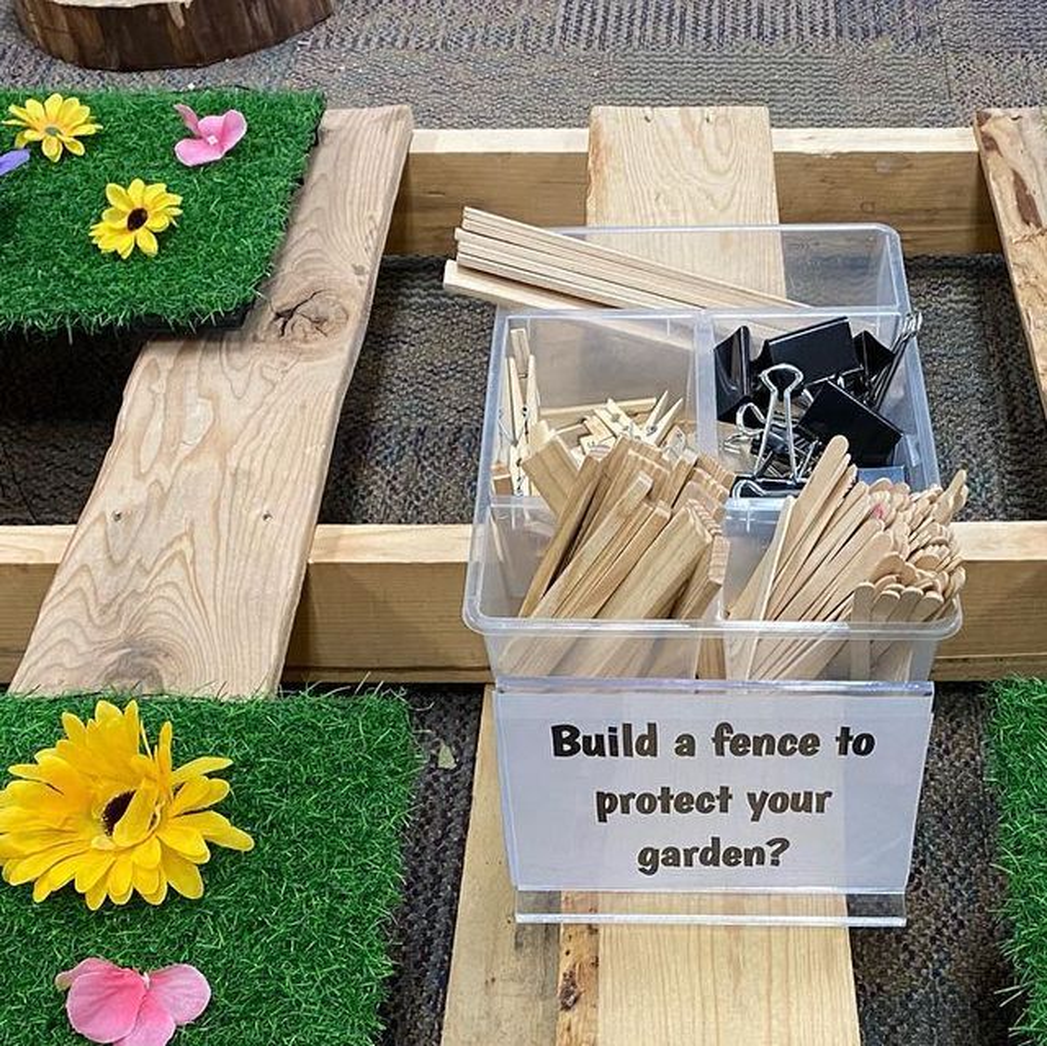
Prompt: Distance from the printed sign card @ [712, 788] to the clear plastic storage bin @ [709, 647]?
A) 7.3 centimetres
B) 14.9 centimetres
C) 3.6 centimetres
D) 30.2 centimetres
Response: A

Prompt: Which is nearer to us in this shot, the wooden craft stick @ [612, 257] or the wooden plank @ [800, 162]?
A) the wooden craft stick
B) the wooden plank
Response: A

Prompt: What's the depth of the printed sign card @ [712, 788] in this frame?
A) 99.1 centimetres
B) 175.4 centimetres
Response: A

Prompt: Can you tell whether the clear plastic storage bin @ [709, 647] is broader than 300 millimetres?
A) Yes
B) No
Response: B

